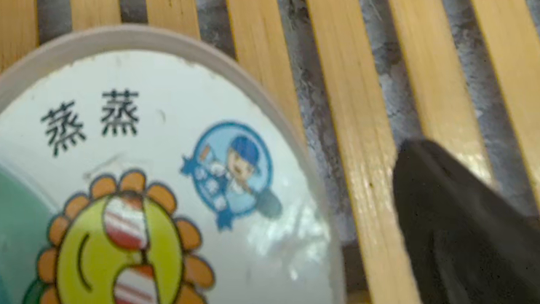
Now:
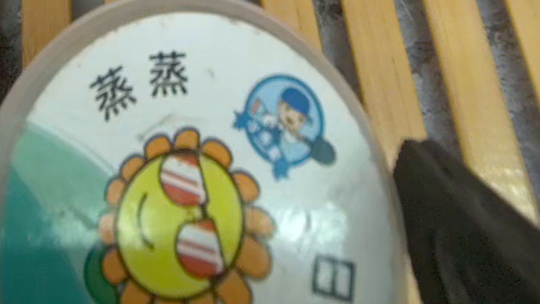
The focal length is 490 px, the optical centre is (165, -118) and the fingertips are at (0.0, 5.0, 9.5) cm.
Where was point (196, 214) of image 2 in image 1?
[136, 259]
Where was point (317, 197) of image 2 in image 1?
[259, 249]
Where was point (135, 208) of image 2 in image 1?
[76, 247]
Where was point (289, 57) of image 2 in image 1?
[242, 103]
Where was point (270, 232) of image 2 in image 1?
[208, 283]
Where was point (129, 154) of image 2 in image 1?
[74, 192]
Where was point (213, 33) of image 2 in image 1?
[167, 73]
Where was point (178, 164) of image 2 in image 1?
[122, 206]
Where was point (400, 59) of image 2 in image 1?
[366, 62]
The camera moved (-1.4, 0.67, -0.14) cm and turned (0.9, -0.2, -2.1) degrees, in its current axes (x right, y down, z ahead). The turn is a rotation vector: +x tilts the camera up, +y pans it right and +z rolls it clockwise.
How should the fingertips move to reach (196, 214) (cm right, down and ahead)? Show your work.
Same point in image 1: (136, 259)
Lens distortion: small
With the camera's turn undone = (136, 259) rotated by (-0.9, 0.2, 2.1) degrees = (123, 270)
Shift in x = 123 - 196 = -73 px
Pixels from centre = 123 - 165 = -42 px
Depth = (focal length × move right - pixels from centre × move ahead) / shift = (490 × (-1.4) - (-42) × (-0.14)) / (-73) = (-686 - 5.88) / (-73) = -691.88 / (-73) = 9.5 cm
Right of the camera ≈ 0.6 cm
Down from the camera ≈ 6.0 cm
From the fingertips = (right, down, depth) - fingertips = (0.6, 6.0, 9.5) - (0.0, 5.0, 9.5) = (0.6, 1.0, 0.0) cm
Is that point where the fingertips would close? yes
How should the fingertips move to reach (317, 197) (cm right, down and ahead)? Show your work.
Same point in image 1: (259, 249)
Lens distortion: small
With the camera's turn undone = (259, 249) rotated by (-0.9, 0.2, 2.1) degrees = (248, 265)
Shift in x = 248 - 317 = -69 px
Pixels from centre = 248 - 165 = 83 px
Depth = (focal length × move right - pixels from centre × move ahead) / shift = (490 × (-1.4) - 83 × (-0.14)) / (-69) = (-686 - (-11.62)) / (-69) = -674.38 / (-69) = 9.8 cm
Right of the camera ≈ 3.1 cm
Down from the camera ≈ 5.9 cm
From the fingertips = (right, down, depth) - fingertips = (3.1, 5.9, 9.8) - (0.0, 5.0, 9.5) = (3.1, 0.9, 0.3) cm
Is that point where the fingertips would close? maybe
